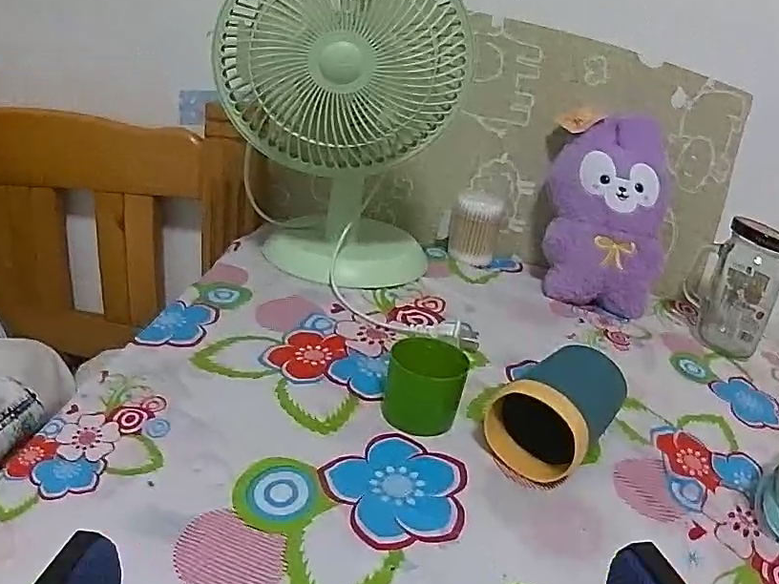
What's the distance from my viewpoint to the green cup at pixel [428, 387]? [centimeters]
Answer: It's roughly 36 cm from the lens.
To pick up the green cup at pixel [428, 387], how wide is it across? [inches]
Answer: Maybe 2 in.
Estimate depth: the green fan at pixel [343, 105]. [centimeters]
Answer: Somewhere near 44 cm.
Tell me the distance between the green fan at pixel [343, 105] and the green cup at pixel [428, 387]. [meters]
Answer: 0.24 m
